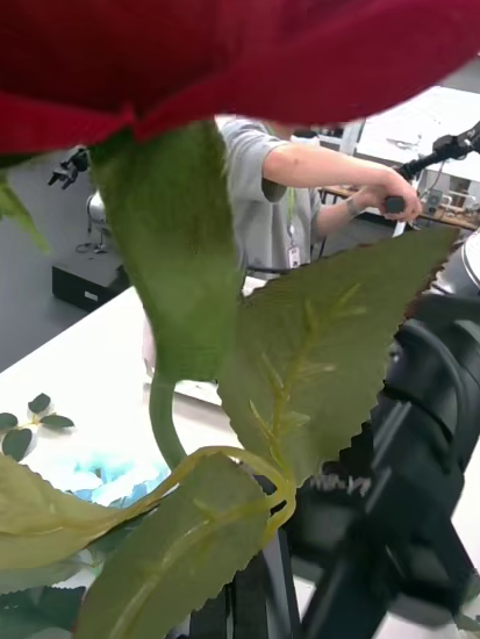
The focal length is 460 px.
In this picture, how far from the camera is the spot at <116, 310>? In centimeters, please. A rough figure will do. About 87 cm from the camera.
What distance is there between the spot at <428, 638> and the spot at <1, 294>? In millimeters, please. It comes to 2477 mm.
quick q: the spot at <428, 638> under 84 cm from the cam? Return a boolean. True
